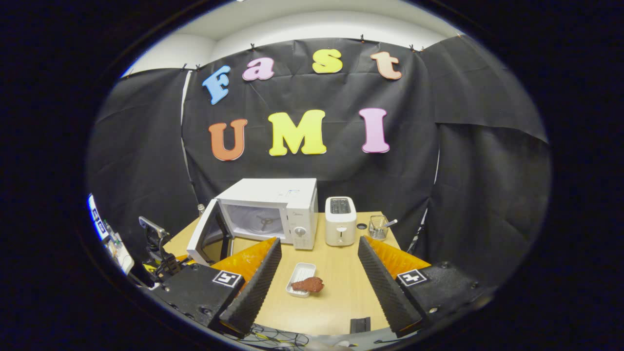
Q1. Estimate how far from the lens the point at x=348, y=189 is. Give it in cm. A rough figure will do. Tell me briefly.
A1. It's 97 centimeters away.

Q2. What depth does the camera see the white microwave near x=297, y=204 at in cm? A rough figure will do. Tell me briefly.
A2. About 52 centimeters.

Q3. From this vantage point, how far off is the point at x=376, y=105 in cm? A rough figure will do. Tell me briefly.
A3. Around 79 centimeters.

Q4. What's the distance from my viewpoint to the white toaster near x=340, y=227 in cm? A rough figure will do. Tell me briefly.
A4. About 58 centimeters.

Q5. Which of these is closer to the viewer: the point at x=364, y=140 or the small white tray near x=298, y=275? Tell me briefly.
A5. The small white tray near x=298, y=275, by the look of it.

